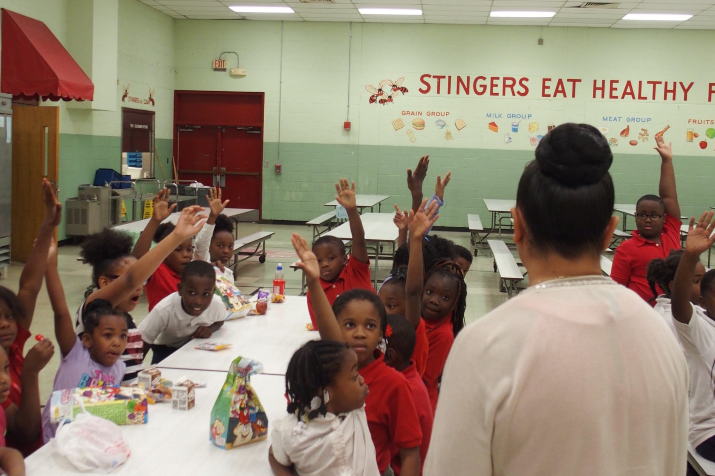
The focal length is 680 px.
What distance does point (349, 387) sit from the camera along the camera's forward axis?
166 centimetres

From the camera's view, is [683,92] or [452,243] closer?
[452,243]

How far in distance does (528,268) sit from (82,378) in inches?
67.5

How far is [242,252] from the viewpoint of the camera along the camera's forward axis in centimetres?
928

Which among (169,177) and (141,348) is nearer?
(141,348)

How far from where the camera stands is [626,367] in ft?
2.99

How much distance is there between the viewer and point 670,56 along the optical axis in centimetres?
1147

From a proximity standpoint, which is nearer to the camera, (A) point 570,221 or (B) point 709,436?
(A) point 570,221

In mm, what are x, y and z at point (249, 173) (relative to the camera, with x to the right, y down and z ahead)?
(-1990, -1184, 12472)

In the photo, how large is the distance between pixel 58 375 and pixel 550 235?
1.90 meters

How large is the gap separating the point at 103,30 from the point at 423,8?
4796mm

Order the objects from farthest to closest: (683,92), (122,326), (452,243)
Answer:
(683,92)
(452,243)
(122,326)

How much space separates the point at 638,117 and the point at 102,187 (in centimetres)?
876

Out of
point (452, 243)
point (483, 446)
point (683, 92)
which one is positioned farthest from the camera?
point (683, 92)

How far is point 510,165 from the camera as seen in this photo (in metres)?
11.9

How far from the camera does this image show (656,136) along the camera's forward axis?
14.0 feet

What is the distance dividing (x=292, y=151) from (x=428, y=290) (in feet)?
32.2

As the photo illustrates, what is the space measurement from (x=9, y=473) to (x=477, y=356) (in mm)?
1323

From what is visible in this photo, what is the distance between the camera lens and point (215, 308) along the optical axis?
3.12m

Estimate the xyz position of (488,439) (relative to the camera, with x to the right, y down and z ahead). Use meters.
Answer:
(0.18, 0.27, 0.91)

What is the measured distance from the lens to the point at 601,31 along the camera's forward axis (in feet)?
38.0

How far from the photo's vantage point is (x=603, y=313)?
36.1 inches

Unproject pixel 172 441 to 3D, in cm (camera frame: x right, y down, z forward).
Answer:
(-53, 59, 195)
